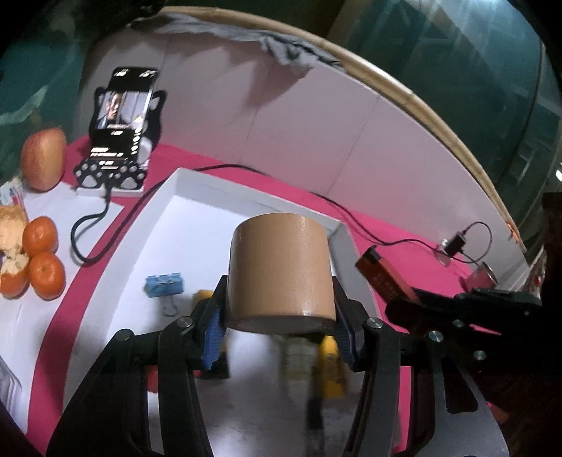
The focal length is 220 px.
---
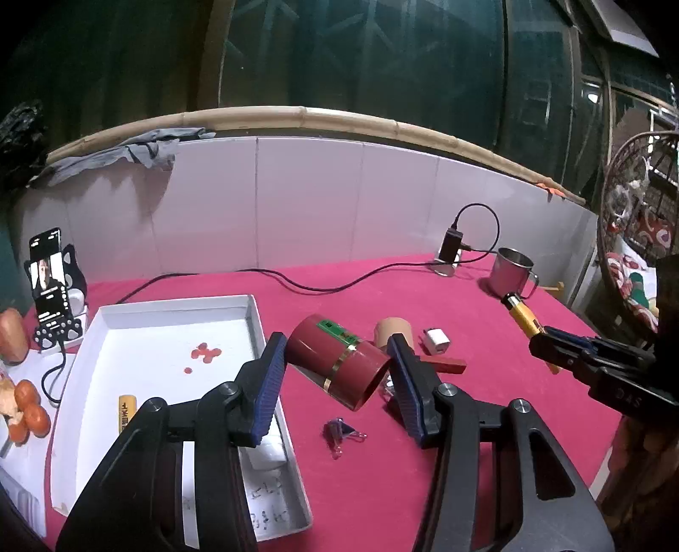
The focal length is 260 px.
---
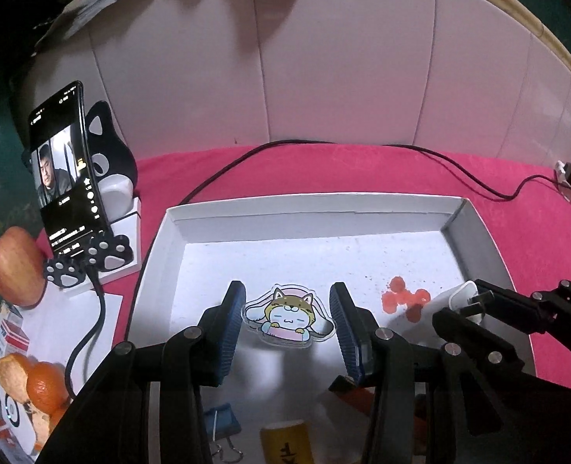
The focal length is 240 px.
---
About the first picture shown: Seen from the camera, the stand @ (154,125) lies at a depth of twenty-six centimetres.
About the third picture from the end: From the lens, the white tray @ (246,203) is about twenty-nine centimetres away.
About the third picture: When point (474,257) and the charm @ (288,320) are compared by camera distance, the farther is point (474,257).
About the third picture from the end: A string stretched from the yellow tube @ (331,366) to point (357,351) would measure thirteen centimetres.
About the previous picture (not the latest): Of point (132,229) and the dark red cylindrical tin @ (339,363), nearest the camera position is the dark red cylindrical tin @ (339,363).
